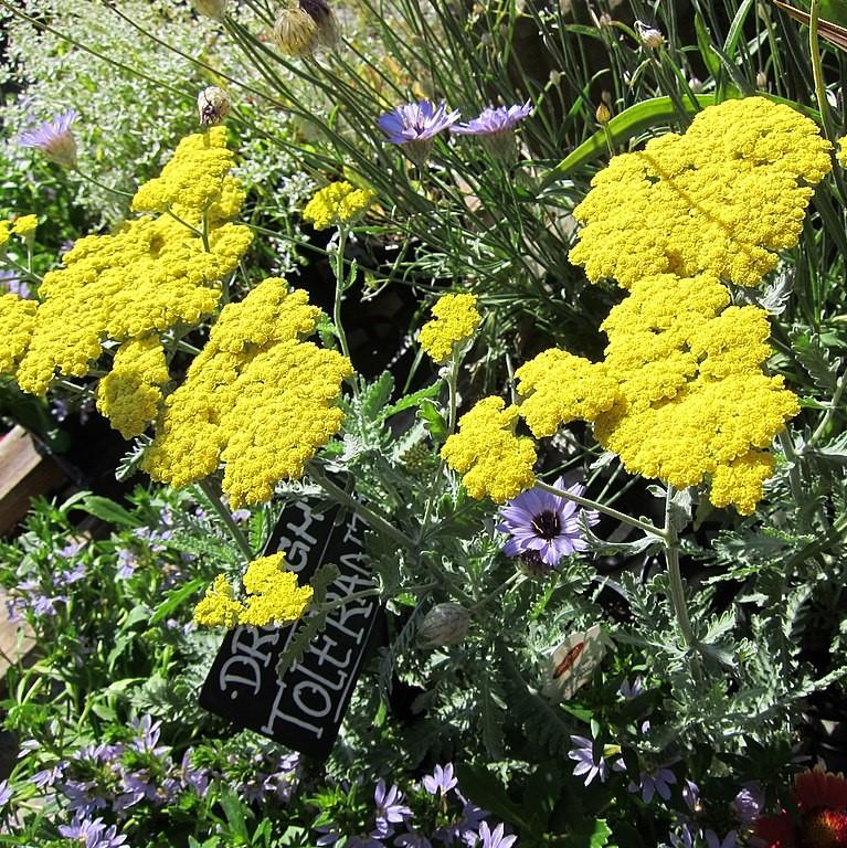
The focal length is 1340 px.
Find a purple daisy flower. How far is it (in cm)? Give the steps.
Location: (544, 526)
Edge pixels: (506, 542), (593, 510)
Size in pixels = sqrt((593 - 506)^2 + (542 - 510)^2) = 93 px
Real size: about 3.8 cm
Distance = focal length * real size / size in pixels = 1340 * 3.8 / 93 = 54.8 cm
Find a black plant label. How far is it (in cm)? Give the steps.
Location: (326, 655)
Edge pixels: (271, 737), (341, 511)
Size in pixels = sqrt((341 - 271)^2 + (737 - 511)^2) = 237 px
Real size: about 9.8 cm
Distance = focal length * real size / size in pixels = 1340 * 9.8 / 237 = 55.4 cm
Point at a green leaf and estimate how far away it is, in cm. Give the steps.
Location: (625, 131)
Edge pixels: (539, 189), (711, 94)
Size in pixels = sqrt((711 - 539)^2 + (189 - 94)^2) = 196 px
Real size: about 8.6 cm
Distance = focal length * real size / size in pixels = 1340 * 8.6 / 196 = 58.8 cm
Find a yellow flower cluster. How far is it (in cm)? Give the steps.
Location: (673, 389)
Edge pixels: (538, 356), (792, 415)
Size in pixels = sqrt((792 - 538)^2 + (415 - 356)^2) = 261 px
Real size: about 9.0 cm
Distance = focal length * real size / size in pixels = 1340 * 9.0 / 261 = 46.2 cm
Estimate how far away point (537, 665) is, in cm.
60.1
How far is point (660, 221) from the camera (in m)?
0.498
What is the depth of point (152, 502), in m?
0.755
